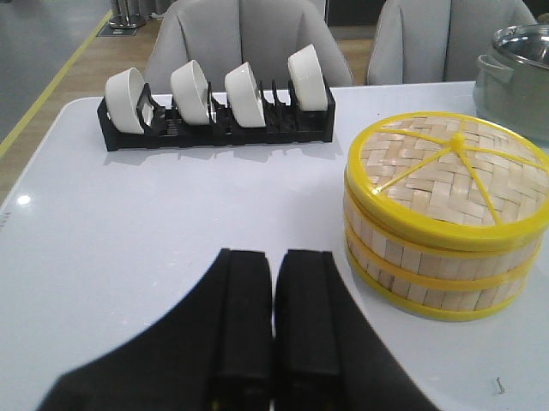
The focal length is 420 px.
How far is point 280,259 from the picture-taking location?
1.772ft

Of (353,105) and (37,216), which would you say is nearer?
(37,216)

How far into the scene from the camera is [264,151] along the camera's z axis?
0.74 metres

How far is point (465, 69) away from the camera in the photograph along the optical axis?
3.597 ft

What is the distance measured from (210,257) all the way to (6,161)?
6.543ft

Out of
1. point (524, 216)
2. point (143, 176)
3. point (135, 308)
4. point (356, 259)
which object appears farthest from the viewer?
point (143, 176)

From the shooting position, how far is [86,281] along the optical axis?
512 mm

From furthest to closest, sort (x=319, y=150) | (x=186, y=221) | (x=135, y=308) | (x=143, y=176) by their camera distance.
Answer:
(x=319, y=150) → (x=143, y=176) → (x=186, y=221) → (x=135, y=308)

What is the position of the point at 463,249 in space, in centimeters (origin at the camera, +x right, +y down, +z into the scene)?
(17.6, 5.9, 39.6)

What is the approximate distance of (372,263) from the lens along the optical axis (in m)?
0.48

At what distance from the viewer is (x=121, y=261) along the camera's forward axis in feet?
1.76

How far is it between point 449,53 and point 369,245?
82.5 centimetres

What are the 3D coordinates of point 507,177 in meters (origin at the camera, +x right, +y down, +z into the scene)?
(0.239, -0.009, 0.437)

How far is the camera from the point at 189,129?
29.36 inches

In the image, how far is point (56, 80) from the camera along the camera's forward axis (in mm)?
2839

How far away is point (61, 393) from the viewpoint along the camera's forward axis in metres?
0.06

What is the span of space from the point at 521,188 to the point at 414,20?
29.63 inches

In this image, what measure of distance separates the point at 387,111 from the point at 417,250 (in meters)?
0.50

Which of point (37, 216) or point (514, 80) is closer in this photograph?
point (37, 216)

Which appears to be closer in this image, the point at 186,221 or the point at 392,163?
the point at 392,163

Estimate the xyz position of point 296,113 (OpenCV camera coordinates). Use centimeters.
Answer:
(3.9, -13.6, 78.0)

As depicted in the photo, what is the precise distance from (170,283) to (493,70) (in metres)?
0.64

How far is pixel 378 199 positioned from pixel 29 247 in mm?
451
